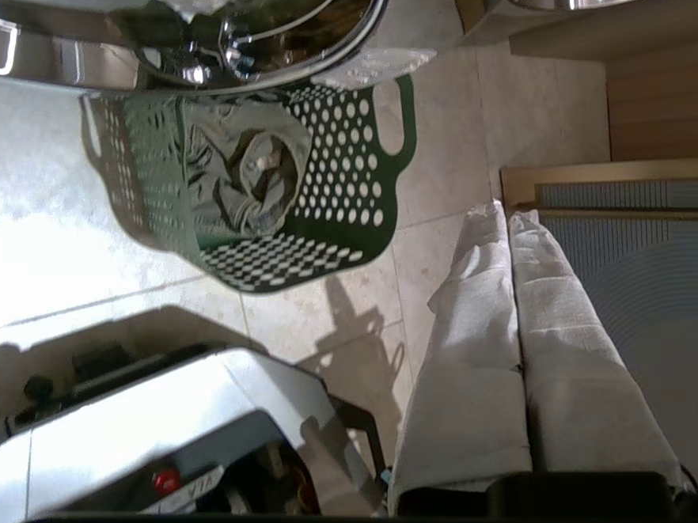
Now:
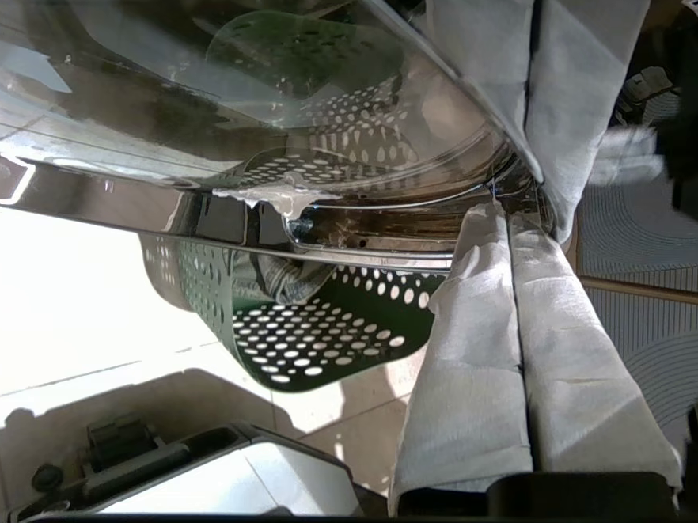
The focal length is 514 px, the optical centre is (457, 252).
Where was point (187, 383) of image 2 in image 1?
[164, 319]
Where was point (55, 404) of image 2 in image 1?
[39, 339]
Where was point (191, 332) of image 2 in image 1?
[163, 270]
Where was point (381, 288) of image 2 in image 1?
[339, 215]
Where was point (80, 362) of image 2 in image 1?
[59, 298]
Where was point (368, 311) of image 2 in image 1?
[328, 235]
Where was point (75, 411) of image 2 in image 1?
[59, 344]
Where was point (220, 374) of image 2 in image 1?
[195, 310]
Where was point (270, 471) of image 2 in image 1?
[246, 376]
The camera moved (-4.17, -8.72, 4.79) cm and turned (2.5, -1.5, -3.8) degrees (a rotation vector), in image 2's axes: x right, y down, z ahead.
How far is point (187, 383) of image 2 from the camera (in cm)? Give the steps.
Same point in image 1: (164, 319)
Lens distortion: small
Without the rotation = (164, 319) rotated by (-2.5, 1.5, 3.8) degrees = (175, 322)
Disparity in y = 322 − 383 = -61 px
Pixels from centre = 322 − 252 = 70 px
Depth = (focal length × move down − pixels from centre × move ahead) ÷ disparity = (514 × (-8.72) − 70 × 4.79) ÷ (-61) = (-4482.08 − 335.3) ÷ (-61) = -4817.38 ÷ (-61) = 79.0 cm
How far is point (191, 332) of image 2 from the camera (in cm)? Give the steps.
Same point in image 1: (163, 270)
Lens distortion: small
Without the rotation = (163, 270) rotated by (-2.5, 1.5, 3.8) degrees = (179, 273)
Disparity in y = 273 − 332 = -59 px
Pixels from centre = 273 − 252 = 21 px
Depth = (focal length × move down − pixels from centre × move ahead) ÷ disparity = (514 × (-8.72) − 21 × 4.79) ÷ (-59) = (-4482.08 − 100.59) ÷ (-59) = -4582.67 ÷ (-59) = 77.7 cm
